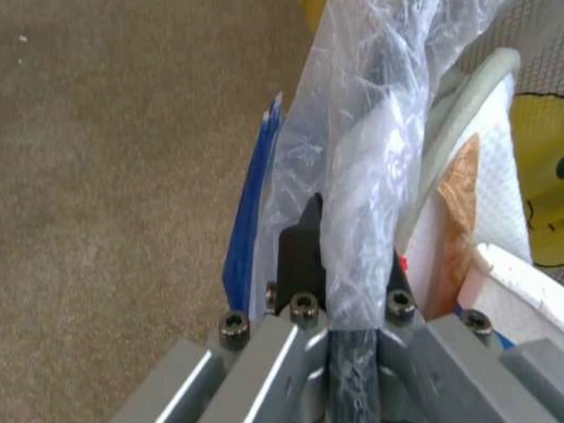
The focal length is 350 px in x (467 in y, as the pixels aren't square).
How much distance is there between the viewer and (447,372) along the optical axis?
0.078 meters

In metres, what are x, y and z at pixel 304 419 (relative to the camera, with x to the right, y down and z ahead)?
(0.006, 0.044, 0.097)

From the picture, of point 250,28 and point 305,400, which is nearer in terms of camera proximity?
point 305,400

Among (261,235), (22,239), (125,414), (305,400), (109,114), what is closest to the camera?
(125,414)

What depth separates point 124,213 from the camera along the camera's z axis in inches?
19.05

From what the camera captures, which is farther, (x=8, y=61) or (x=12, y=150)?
(x=8, y=61)

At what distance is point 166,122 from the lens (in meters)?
0.552

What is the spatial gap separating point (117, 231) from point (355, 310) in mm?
446

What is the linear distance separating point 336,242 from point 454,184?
85mm

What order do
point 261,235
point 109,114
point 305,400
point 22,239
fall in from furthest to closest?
point 109,114 → point 22,239 → point 261,235 → point 305,400

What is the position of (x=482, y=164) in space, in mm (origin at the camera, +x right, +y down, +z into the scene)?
(92, -16, 156)

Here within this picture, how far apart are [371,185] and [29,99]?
61.4cm

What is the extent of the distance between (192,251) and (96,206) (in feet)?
0.457

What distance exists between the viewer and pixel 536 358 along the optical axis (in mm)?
76

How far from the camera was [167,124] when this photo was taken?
551mm

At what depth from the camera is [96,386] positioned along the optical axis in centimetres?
39.7

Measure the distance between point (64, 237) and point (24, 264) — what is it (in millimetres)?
49

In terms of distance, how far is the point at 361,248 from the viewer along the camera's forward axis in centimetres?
9.9

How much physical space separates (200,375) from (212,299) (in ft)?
1.247

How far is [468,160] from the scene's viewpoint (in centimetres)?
15.5

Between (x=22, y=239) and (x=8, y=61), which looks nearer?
(x=22, y=239)

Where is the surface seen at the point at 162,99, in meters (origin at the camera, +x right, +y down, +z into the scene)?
(-0.191, -0.134, 0.569)

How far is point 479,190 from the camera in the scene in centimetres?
15.9
